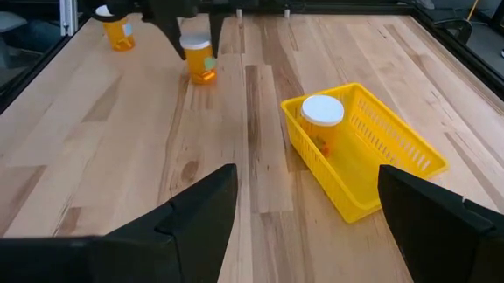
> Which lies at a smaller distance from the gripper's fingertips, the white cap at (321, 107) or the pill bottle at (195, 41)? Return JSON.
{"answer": "white cap"}
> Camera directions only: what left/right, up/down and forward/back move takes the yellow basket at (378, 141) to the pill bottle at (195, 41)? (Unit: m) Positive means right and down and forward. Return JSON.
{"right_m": -0.236, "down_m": -0.135, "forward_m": 0.041}
